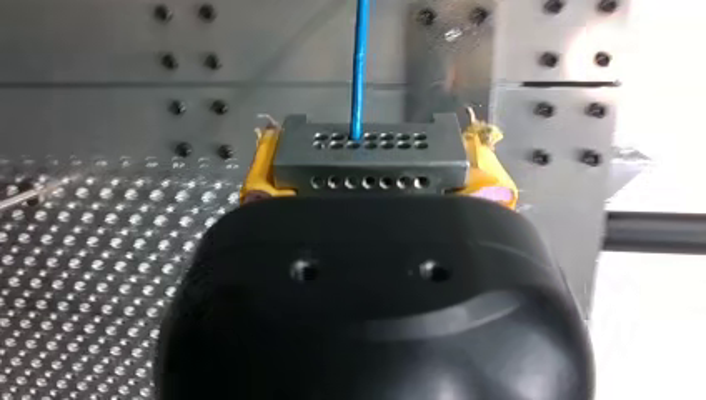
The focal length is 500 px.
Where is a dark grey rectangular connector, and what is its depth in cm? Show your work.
Position in the image: (408, 159)
Opposite edges: (275, 155), (465, 153)
Span in the image = √((465 - 275)² + (155 - 153)²) = 190 px
Real span ≈ 4.7 cm
Distance = focal length × real span / span in the image = 500 × 4.7 / 190 = 12.4 cm
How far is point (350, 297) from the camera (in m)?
0.073
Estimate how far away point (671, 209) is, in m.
0.362
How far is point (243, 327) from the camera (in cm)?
7.2
